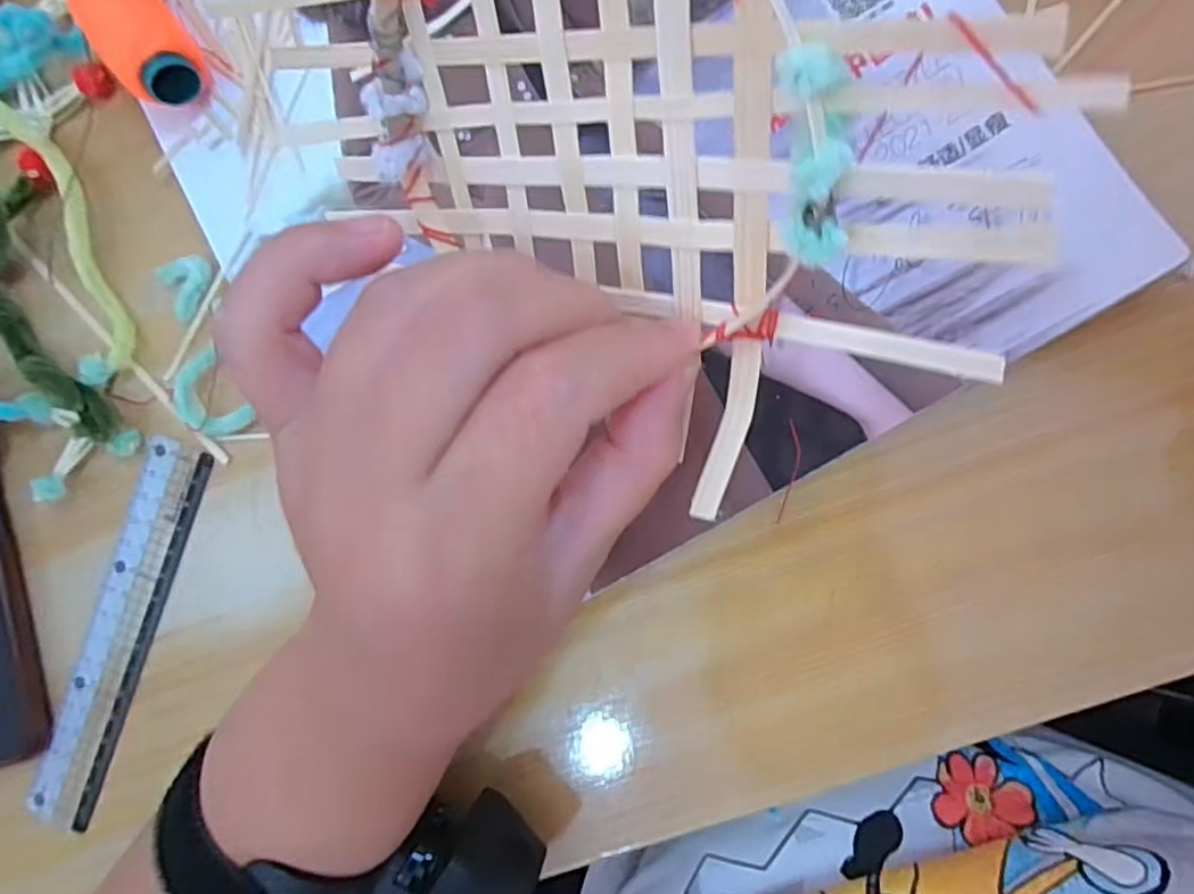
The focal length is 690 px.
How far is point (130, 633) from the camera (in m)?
0.27
